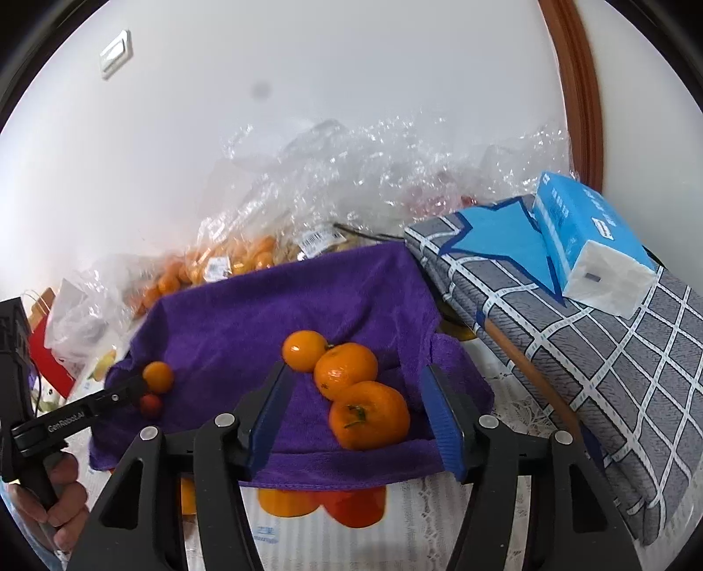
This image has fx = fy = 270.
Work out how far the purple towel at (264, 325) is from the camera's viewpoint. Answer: Estimated at 10.2 inches.
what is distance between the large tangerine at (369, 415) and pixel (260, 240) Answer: It comes to 11.9 inches.
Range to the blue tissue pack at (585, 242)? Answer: That's 5.2 inches.
